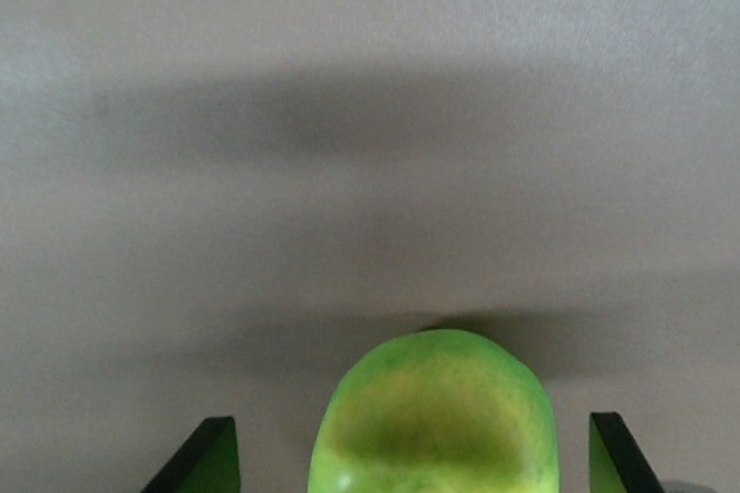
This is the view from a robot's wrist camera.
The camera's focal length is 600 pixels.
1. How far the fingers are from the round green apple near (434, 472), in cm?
1.3 cm
